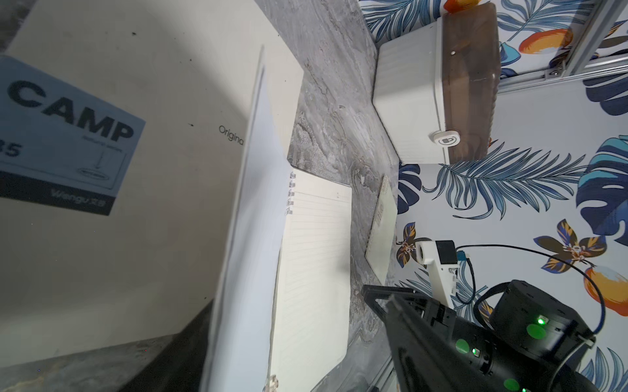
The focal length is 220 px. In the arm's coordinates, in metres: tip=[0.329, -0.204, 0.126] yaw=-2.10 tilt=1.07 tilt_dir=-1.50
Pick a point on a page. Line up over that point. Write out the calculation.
Page: at (310, 330)
Where the gripper would land: (179, 266)
Gap right in the picture ≈ 0.170 m
Gap up in the picture ≈ -0.121 m
Picture right, in the arm's axes = (cos(yaw), sin(yaw)) = (cos(-2.10), sin(-2.10)) = (-0.505, -0.863)
Picture up, in the arm's axes = (-sin(yaw), cos(yaw)) = (0.863, -0.505)
Move = gap right × picture right + gap up × picture up = 0.170 × (-0.505, -0.863) + (-0.121) × (0.863, -0.505) = (-0.190, -0.086) m
Target = tip + move = (0.329, -0.204) + (-0.190, -0.086) = (0.139, -0.290) m
Length of the move = √((-0.190)² + (-0.086)²) = 0.209 m
Lined up already (within 0.02 m)? 0.209 ≥ 0.02, so no
